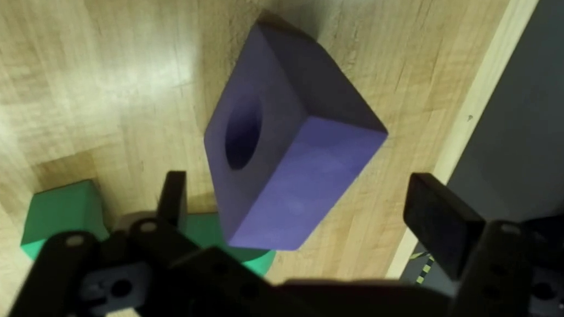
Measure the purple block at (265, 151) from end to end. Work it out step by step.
True size ≈ 8.7 cm
Edge pixels: (219, 212), (334, 63)
Size in the image = √((334 - 219)² + (212 - 63)²) = 188 px
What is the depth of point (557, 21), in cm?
146.2
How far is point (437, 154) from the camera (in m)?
0.29
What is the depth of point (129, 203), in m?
0.26
